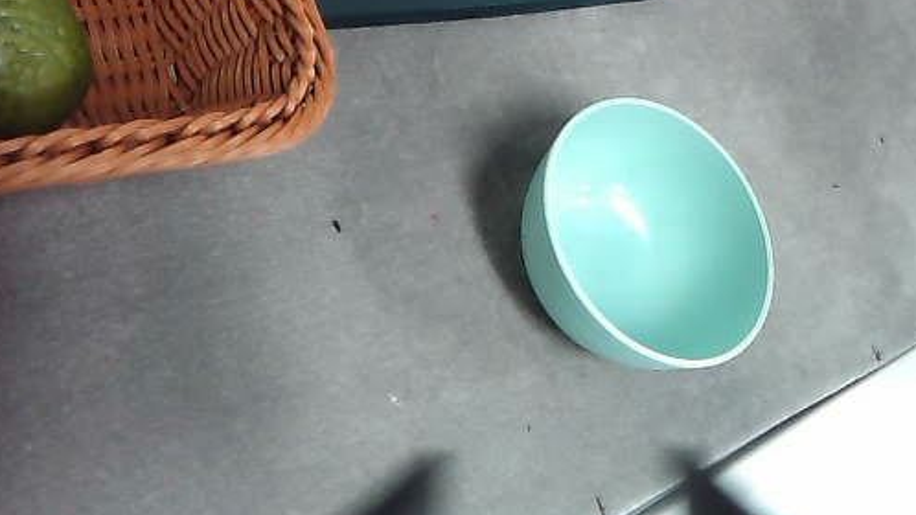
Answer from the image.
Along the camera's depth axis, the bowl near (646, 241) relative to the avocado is farther.
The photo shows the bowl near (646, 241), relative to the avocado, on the right.
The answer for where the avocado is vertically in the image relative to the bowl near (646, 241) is up.
